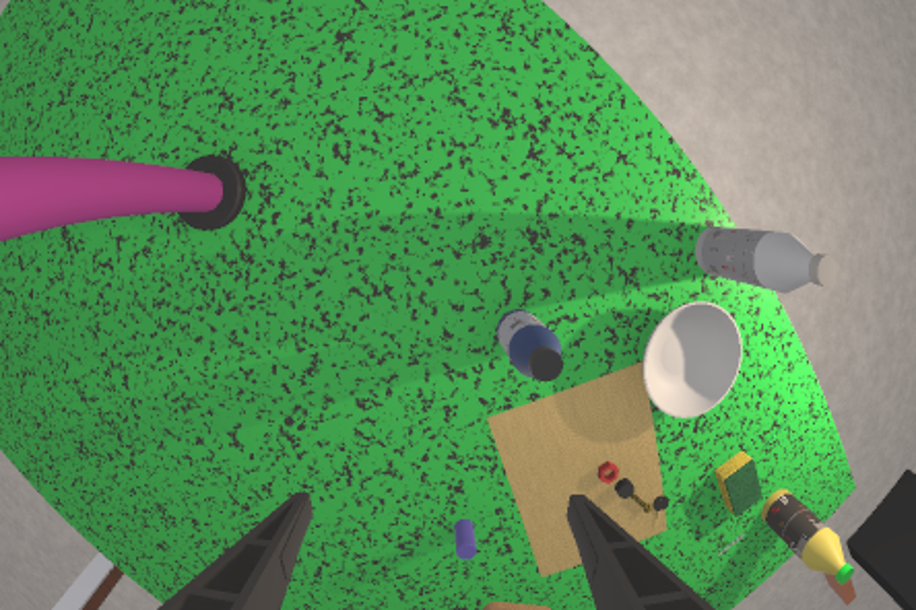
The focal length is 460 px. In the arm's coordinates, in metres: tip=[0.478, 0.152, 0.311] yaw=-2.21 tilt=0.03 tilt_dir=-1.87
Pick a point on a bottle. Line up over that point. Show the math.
Bottle: pixel (531, 345)
Where the gripper would land: (431, 296)
Error right in the picture ≈ 0.090 m
Error up in the picture ≈ -0.026 m
Picture right, in the arm's axes = (cos(yaw), sin(yaw)) = (cos(-2.21), sin(-2.21)) = (-0.597, -0.803)
Picture up, in the arm's axes = (-sin(yaw), cos(yaw)) = (0.803, -0.597)
Move = error right × picture right + error up × picture up = 0.090 × (-0.597, -0.803) + (-0.026) × (0.803, -0.597) = (-0.075, -0.057) m
Target = tip + move = (0.478, 0.152) + (-0.075, -0.057) = (0.403, 0.095) m
Length of the move = √((-0.075)² + (-0.057)²) = 0.094 m
Lined up before the move (within 0.02 m)? 0.094 ≥ 0.02, so no
